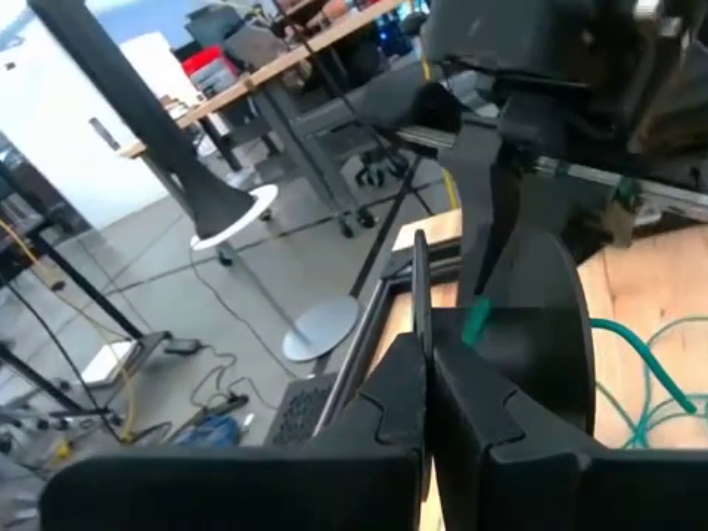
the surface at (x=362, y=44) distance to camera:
244 centimeters
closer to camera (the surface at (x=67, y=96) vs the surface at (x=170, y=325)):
the surface at (x=170, y=325)
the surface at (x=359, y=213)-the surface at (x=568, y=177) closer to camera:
the surface at (x=568, y=177)
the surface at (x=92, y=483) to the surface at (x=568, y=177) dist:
18 centimeters
